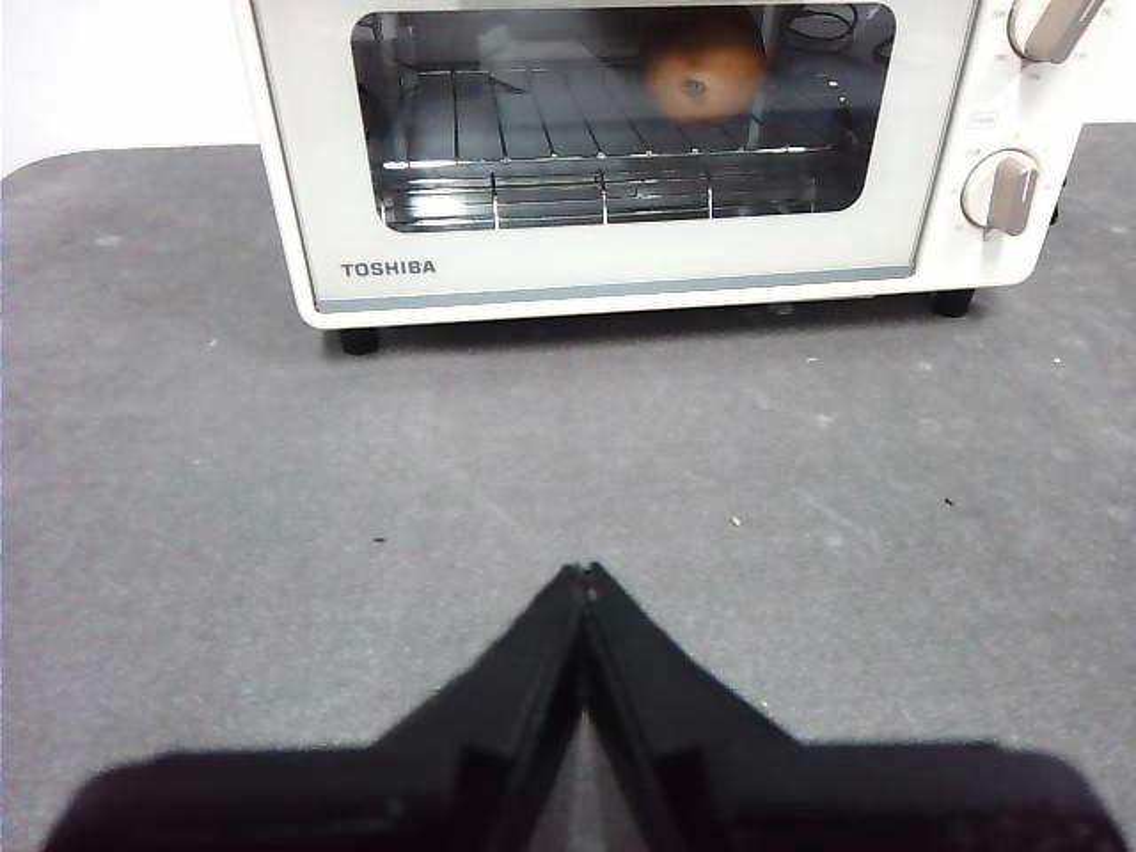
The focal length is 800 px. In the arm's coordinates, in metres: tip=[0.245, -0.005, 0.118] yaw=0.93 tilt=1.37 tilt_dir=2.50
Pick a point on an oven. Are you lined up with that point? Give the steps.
Oven: at (639, 258)
Going straight down, the gripper lands: below the image
Error right in the image ≈ 0.027 m
Error up in the image ≈ 0.277 m
Image right, in the arm's axes = (cos(yaw), sin(yaw)) = (cos(0.93), sin(0.93)) = (0.598, 0.802)
Image up, in the arm's axes = (-sin(yaw), cos(yaw)) = (-0.802, 0.598)
Move = error right × image right + error up × image up = 0.027 × (0.598, 0.802) + 0.277 × (-0.802, 0.598) = (-0.206, 0.187) m
Target = tip + move = (0.245, -0.005) + (-0.206, 0.187) = (0.039, 0.182) m
Length of the move = √((-0.206)² + 0.187²) = 0.278 m
Lined up (within 0.02 m)? 0.278 ≥ 0.02, so no
